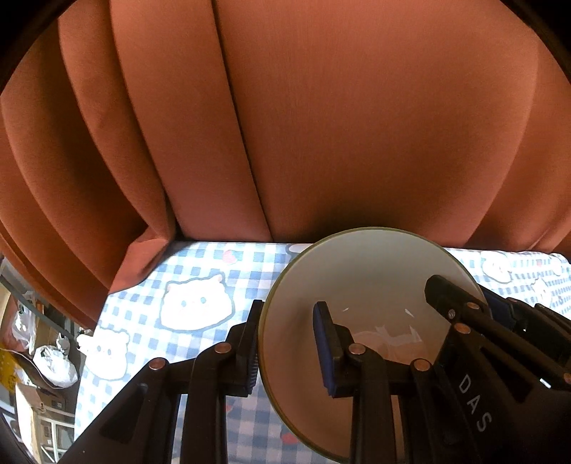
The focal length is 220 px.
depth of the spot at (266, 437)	15.9 centimetres
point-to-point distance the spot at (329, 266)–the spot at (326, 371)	7.2 centimetres
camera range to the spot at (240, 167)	23.6 centimetres
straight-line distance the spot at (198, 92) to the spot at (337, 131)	14.5 centimetres
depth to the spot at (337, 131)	20.3 centimetres
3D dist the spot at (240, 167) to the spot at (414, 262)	20.3 centimetres
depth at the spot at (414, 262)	12.5 centimetres
